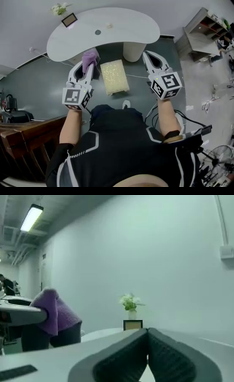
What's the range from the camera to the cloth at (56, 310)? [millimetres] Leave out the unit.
254
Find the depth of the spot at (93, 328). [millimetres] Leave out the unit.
1666
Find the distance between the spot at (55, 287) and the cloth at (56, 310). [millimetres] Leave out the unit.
2526
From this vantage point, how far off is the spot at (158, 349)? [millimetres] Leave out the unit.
93
